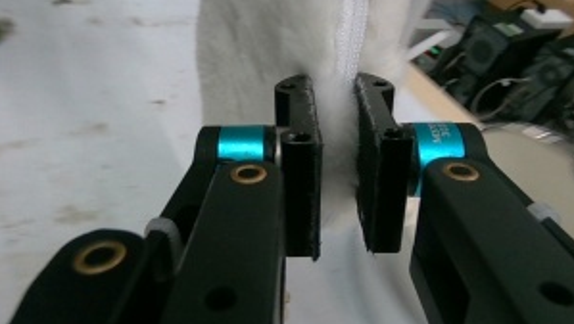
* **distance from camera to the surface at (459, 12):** 208 cm
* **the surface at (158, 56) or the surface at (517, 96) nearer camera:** the surface at (158, 56)
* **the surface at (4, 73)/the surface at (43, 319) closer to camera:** the surface at (43, 319)
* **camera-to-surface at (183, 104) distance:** 34 cm
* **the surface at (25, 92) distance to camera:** 31 cm
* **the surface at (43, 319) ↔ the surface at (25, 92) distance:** 31 cm
